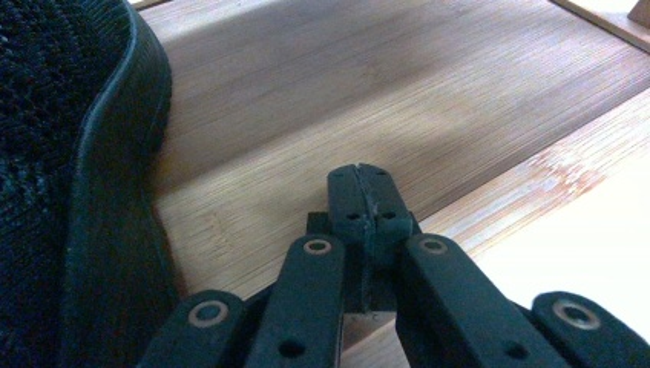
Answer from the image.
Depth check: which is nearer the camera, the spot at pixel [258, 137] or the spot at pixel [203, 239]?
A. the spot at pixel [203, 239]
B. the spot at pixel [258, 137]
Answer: A
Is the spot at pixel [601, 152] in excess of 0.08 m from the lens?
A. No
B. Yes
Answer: B
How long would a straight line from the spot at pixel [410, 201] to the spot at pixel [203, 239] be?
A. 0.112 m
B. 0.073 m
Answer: B
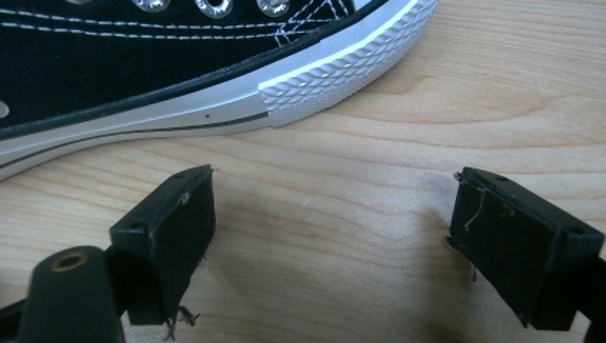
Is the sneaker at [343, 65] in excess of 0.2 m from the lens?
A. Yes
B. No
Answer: B
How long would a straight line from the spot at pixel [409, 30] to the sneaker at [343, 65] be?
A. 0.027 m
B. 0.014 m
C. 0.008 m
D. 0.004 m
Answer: A
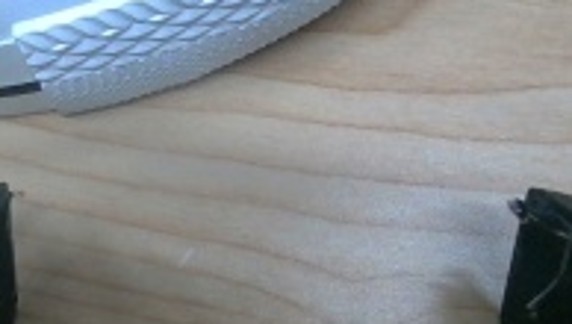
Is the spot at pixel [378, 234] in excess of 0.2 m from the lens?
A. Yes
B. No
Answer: B
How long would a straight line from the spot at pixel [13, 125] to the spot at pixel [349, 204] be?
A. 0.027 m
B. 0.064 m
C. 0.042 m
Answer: B
